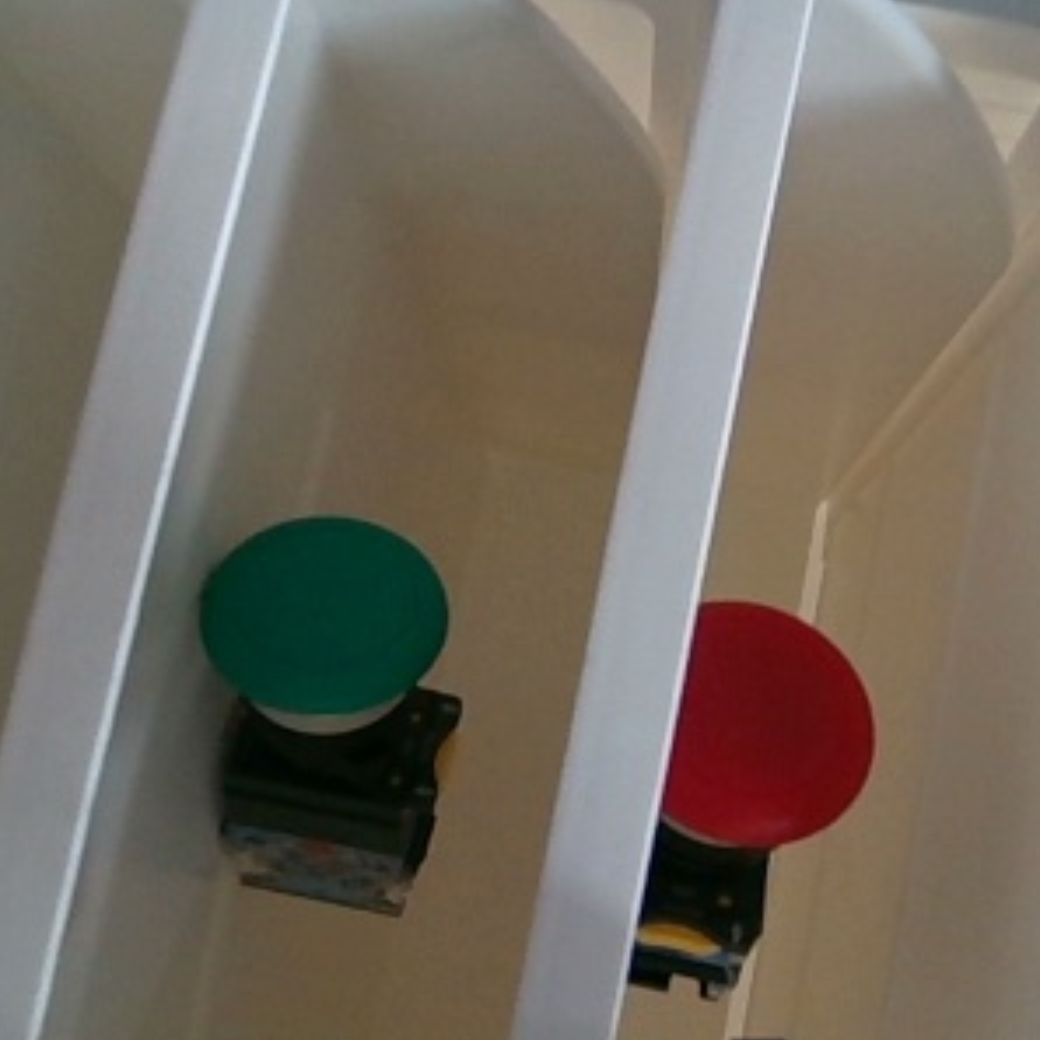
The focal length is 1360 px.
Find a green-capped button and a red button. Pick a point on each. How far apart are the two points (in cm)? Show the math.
Green-capped button: at (323, 625), depth ≈ 21.0 cm
Red button: at (765, 723), depth ≈ 18.8 cm
Difference in the image plane ≈ 6.7 cm
Depth difference = 21.0 - 18.8 = 2.2 cm
Distance = √(difference in the image plane² + depth difference²) = √(6.7² + 2.2²) = 7.1 cm
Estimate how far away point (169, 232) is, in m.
0.17
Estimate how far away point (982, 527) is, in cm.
23.9
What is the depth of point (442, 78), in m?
0.20
